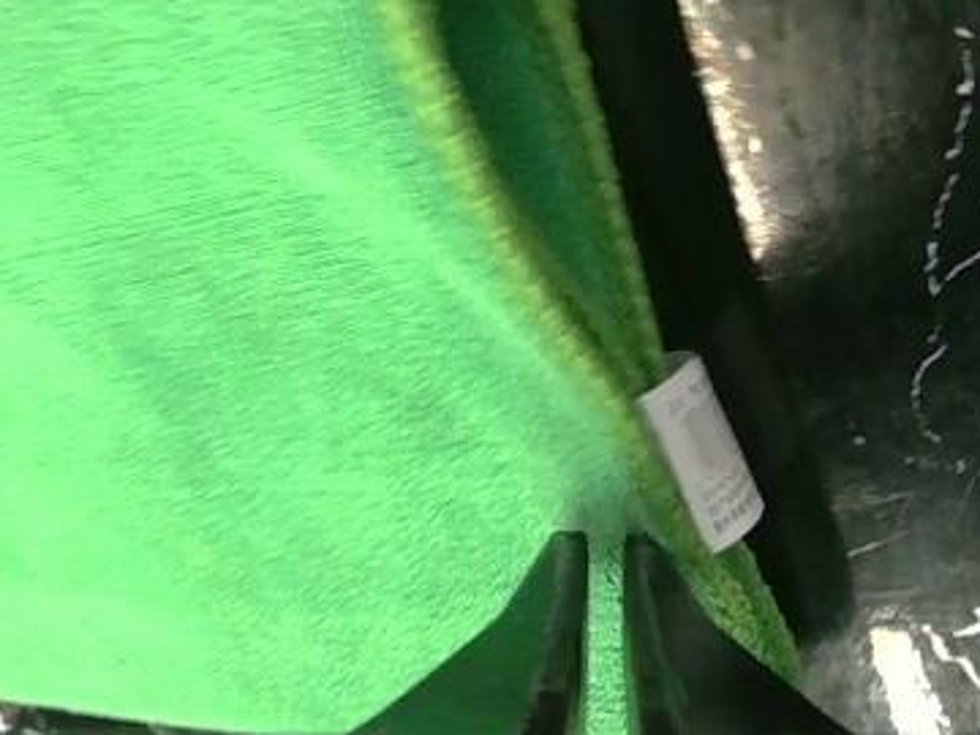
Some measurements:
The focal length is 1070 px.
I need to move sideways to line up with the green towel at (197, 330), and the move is 6.1 cm to the left.
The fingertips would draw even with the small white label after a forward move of 0.9 cm.
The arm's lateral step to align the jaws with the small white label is 1.1 cm to the right.
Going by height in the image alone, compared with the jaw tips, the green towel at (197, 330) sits higher.
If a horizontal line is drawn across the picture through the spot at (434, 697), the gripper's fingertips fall above it.
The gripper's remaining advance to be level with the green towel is 3.3 cm.
